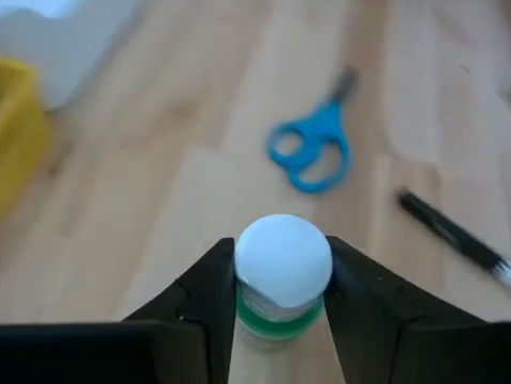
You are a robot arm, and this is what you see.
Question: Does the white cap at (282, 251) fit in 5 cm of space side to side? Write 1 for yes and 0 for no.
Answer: 1

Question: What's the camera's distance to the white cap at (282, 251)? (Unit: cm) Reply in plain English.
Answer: The white cap at (282, 251) sits about 9.1 cm away.

